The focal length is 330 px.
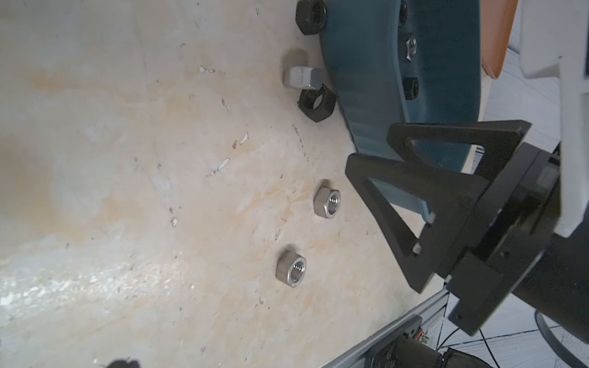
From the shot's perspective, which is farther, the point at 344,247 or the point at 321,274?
the point at 344,247

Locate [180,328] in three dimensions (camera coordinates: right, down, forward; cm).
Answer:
(-7.0, 8.3, 20.0)

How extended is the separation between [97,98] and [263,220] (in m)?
0.131

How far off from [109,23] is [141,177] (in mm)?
65

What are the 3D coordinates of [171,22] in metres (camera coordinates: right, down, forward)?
(-0.060, -0.073, 0.157)

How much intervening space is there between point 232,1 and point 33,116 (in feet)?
0.367

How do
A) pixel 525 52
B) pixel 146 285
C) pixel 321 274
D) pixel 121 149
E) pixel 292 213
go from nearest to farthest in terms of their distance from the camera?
1. pixel 525 52
2. pixel 121 149
3. pixel 146 285
4. pixel 292 213
5. pixel 321 274

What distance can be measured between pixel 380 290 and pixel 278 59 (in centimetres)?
33.2

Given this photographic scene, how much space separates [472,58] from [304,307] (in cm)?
28.7

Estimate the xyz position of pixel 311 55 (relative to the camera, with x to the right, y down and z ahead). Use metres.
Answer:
(0.013, -0.088, 0.242)

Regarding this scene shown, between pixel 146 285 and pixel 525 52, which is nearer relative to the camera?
pixel 525 52

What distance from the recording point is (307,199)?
0.275m

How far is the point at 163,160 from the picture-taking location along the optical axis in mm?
169

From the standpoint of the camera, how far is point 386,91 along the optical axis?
0.724 ft

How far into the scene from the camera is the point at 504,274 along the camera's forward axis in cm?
13.7

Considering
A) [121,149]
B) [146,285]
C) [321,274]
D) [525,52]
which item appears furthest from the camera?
[321,274]

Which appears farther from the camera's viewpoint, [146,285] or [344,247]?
[344,247]

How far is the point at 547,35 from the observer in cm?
11.9

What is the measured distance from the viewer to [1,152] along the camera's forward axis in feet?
0.387

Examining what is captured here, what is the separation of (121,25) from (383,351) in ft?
1.546

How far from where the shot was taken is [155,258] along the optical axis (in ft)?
0.581

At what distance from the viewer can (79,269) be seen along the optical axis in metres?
0.147

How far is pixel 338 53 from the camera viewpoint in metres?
0.235
